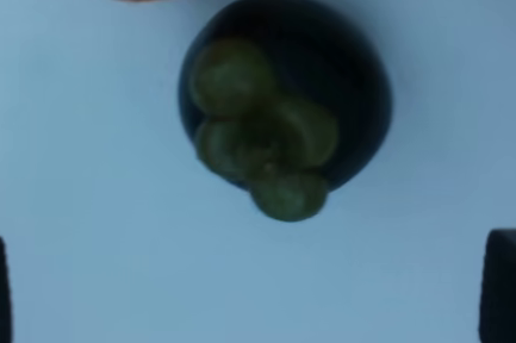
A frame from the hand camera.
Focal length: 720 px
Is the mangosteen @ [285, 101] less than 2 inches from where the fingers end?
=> no
